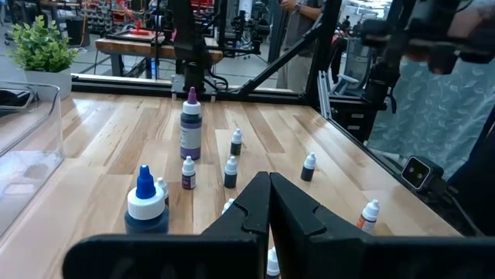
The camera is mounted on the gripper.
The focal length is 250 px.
Vertical direction in the photo, the small bottle at (188,167) to the blue-tipped bottle at (147,214): down.
Pushing the blue-tipped bottle at (147,214) to the small bottle at (188,167) moves it, in depth from the camera, farther
For the small bottle at (188,167) to line up with the gripper, a person would need to move it in this view to the right.
Direction to move the gripper sideways, toward the blue-tipped bottle at (147,214): left.
